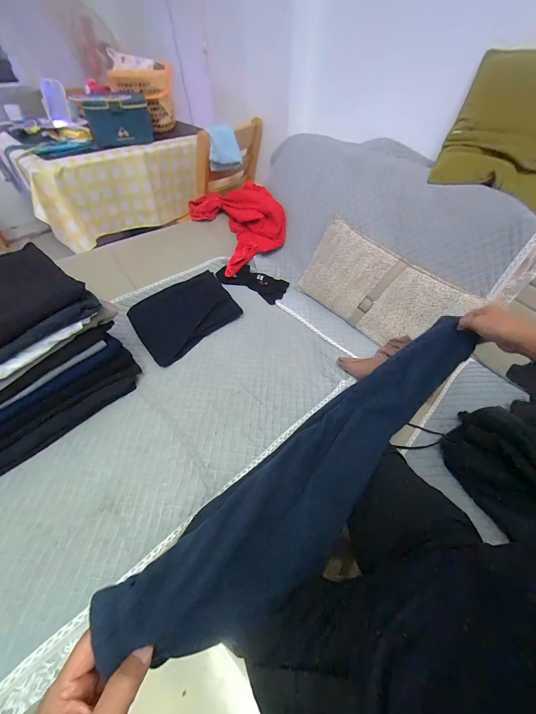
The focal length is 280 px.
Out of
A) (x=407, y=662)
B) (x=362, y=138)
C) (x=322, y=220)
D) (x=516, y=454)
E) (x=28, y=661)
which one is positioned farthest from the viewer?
(x=362, y=138)

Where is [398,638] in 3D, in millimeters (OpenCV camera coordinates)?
(186, 401, 397)

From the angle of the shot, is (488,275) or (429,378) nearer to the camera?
(429,378)

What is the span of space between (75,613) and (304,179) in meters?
1.57

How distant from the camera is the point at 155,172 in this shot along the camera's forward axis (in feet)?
4.71

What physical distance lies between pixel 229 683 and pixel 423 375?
1.14m

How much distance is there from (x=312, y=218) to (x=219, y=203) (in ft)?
1.52

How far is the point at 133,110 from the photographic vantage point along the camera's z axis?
129.9cm

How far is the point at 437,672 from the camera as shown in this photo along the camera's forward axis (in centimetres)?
36.6

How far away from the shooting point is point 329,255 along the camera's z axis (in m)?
1.10

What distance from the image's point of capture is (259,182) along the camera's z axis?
1466mm

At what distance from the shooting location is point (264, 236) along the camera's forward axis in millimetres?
1305

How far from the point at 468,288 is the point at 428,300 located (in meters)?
0.14

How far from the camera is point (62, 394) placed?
720 millimetres

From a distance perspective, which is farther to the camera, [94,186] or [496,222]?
[94,186]

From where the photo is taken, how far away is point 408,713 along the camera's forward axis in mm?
336

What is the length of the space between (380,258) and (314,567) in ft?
3.10

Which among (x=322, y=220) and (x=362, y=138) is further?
(x=362, y=138)

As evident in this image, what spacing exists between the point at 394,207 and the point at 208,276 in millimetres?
746

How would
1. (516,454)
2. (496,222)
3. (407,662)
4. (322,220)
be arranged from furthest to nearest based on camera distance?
(322,220)
(496,222)
(516,454)
(407,662)

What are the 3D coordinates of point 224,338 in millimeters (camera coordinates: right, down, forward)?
(-156, -66, 1013)

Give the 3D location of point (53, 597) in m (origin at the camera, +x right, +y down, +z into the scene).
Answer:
(-0.429, 0.481, 0.558)

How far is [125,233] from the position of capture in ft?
4.96
